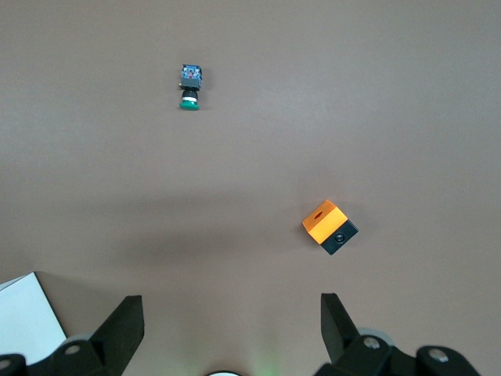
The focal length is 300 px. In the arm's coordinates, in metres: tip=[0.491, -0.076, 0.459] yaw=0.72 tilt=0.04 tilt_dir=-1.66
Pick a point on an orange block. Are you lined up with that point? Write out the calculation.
Orange block: pixel (331, 226)
Going straight down, the gripper lands at: (250, 186)
Offset right in the picture ≈ 0.151 m
Offset up in the picture ≈ -0.067 m
Picture right, in the arm's axes = (cos(yaw), sin(yaw)) = (cos(0.72), sin(0.72)) = (0.752, 0.659)
Picture up, in the arm's axes = (-sin(yaw), cos(yaw)) = (-0.659, 0.752)
Move = offset right × picture right + offset up × picture up = 0.151 × (0.752, 0.659) + (-0.067) × (-0.659, 0.752) = (0.158, 0.049) m
New position = tip + move = (0.491, -0.076) + (0.158, 0.049) = (0.649, -0.027) m
Distance to move = √(0.158² + 0.049²) = 0.165 m
Lined up (within 0.02 m)? 0.165 ≥ 0.02, so no
